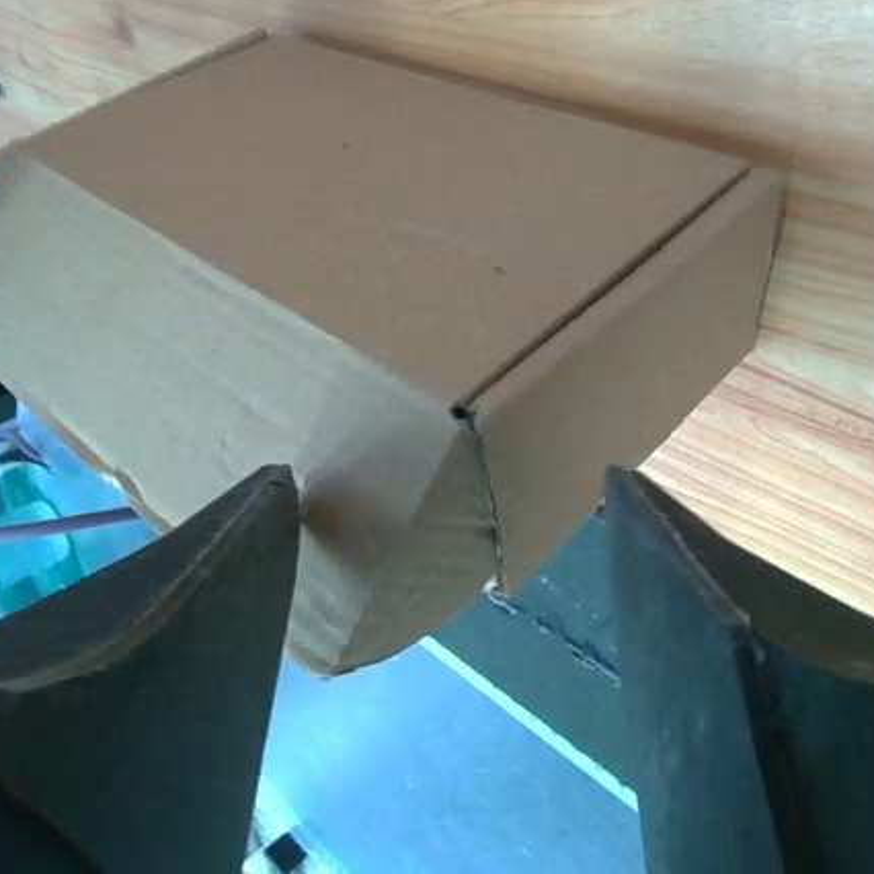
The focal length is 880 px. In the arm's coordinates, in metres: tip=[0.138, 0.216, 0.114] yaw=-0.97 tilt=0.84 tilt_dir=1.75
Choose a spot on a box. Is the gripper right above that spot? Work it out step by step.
Box: at (339, 267)
Going straight down, the gripper lands at: (413, 483)
Gap right in the picture: about -0.039 m
Gap up in the picture: about 0.022 m
Picture right, in the arm's axes = (cos(yaw), sin(yaw)) = (cos(-0.97), sin(-0.97)) = (0.565, -0.825)
Picture up, in the arm's axes = (-sin(yaw), cos(yaw)) = (0.825, 0.565)
Move = gap right * picture right + gap up * picture up = -0.039 * (0.565, -0.825) + 0.022 * (0.825, 0.565) = (-0.004, 0.045) m
New position = tip + move = (0.138, 0.216) + (-0.004, 0.045) = (0.134, 0.261) m
Length of the move = sqrt((-0.004)^2 + 0.045^2) = 0.045 m
Lined up (within 0.02 m)? 0.045 >= 0.02, so no
